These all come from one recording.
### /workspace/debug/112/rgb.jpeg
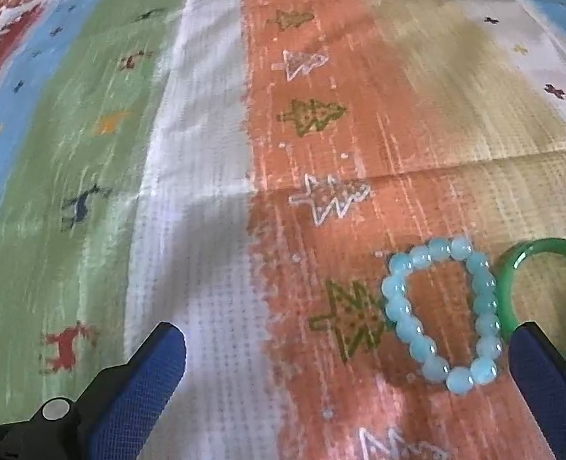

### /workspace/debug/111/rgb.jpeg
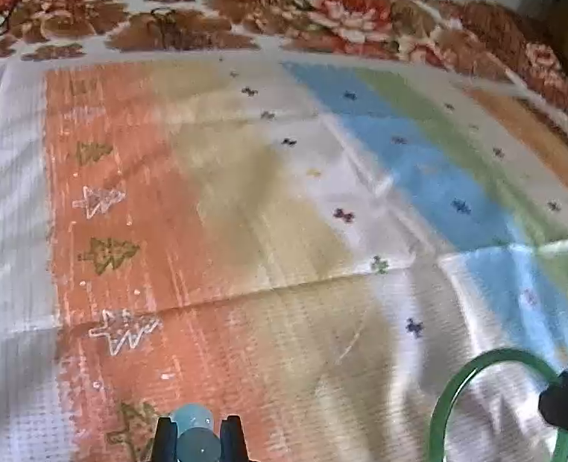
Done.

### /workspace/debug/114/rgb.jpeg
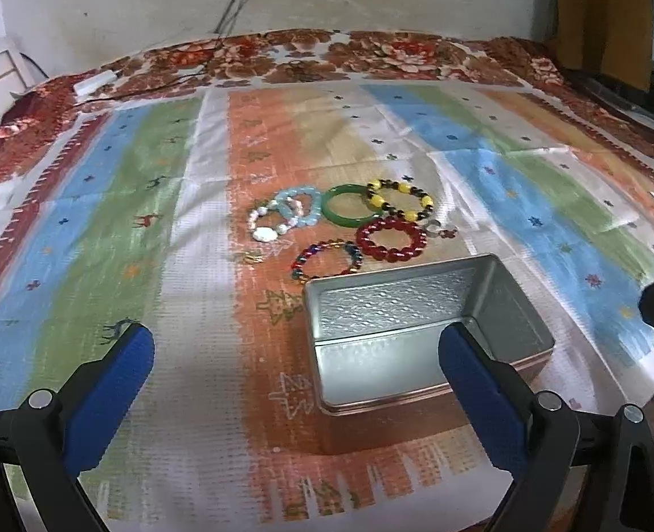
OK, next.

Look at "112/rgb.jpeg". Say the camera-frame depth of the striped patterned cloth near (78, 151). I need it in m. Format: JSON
{"answer_m": 0.245}

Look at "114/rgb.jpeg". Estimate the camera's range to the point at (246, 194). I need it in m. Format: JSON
{"answer_m": 0.407}

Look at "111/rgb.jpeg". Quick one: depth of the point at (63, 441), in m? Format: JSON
{"answer_m": 0.193}

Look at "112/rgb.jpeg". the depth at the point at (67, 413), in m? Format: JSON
{"answer_m": 0.071}

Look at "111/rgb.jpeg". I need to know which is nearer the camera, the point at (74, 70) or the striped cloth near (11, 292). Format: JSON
{"answer": "striped cloth near (11, 292)"}

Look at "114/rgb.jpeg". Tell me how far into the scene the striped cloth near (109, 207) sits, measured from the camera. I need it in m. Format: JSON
{"answer_m": 0.380}

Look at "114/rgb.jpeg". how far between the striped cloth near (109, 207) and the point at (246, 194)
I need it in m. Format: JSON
{"answer_m": 0.183}

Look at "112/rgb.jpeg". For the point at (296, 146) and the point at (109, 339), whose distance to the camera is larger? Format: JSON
{"answer": "point at (296, 146)"}

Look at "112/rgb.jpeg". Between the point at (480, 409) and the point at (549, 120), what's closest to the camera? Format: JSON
{"answer": "point at (480, 409)"}

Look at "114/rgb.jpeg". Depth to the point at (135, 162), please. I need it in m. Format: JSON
{"answer_m": 0.470}

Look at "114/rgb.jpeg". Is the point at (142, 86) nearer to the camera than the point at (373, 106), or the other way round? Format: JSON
{"answer": "point at (373, 106)"}

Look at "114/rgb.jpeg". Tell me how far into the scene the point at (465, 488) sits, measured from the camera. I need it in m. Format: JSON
{"answer_m": 0.174}

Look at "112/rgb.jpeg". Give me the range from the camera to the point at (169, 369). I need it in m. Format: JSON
{"answer_m": 0.106}

